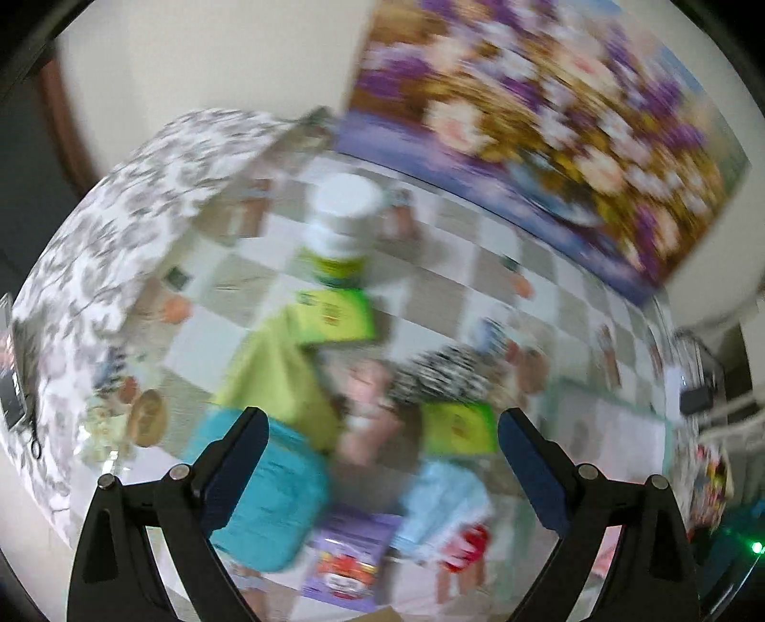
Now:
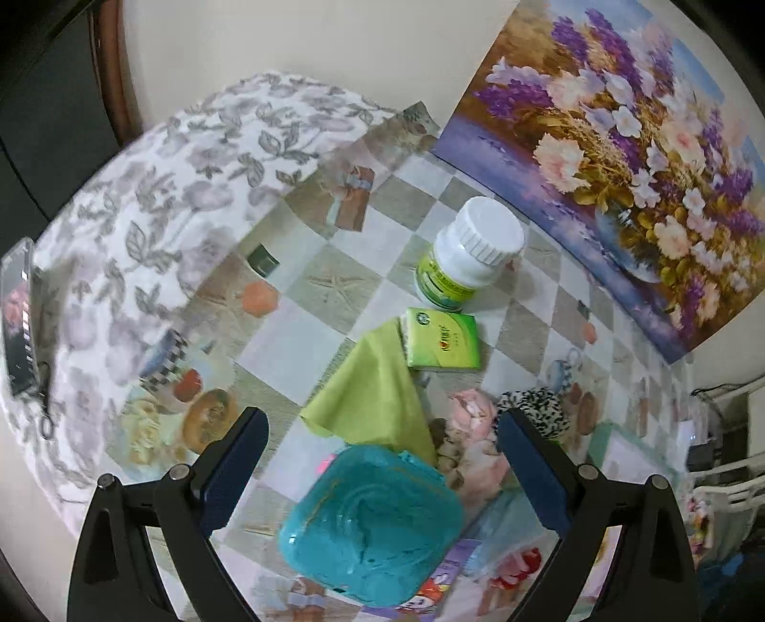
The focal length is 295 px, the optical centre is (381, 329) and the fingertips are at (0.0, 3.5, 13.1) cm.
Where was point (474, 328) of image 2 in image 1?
[366, 301]
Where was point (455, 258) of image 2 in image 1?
[321, 236]
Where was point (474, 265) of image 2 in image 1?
[336, 238]
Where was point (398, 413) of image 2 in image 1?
[292, 390]
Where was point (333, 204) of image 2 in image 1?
[233, 218]
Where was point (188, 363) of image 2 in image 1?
[127, 372]
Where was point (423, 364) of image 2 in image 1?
[313, 342]
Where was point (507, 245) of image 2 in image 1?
[355, 209]
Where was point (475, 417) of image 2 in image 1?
[364, 385]
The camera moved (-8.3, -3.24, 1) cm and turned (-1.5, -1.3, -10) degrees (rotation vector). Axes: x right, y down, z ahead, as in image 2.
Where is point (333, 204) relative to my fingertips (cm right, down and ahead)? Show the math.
Match in image 1: (233, 218)
Lens distortion: too large to triangulate
Depth ~ 26.9 cm
Right of the camera ~ -4.7 cm
Down from the camera ~ -12.3 cm
From the fingertips = (right, down, depth) - fingertips = (-4.7, -12.3, 26.9) - (0.0, 3.5, 13.1) = (-4.7, -15.8, 13.8) cm
Is that point where the fingertips would close? no
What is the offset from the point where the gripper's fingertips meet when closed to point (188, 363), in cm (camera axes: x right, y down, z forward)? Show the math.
Match in image 1: (127, 372)
Lens distortion: too large to triangulate
Depth ~ 18.6 cm
Right of the camera ~ -14.5 cm
Down from the camera ~ 2.6 cm
From the fingertips = (right, down, depth) - fingertips = (-14.5, 2.6, 18.6) - (0.0, 3.5, 13.1) = (-14.5, -0.9, 5.5) cm
Is that point where the fingertips would close? no
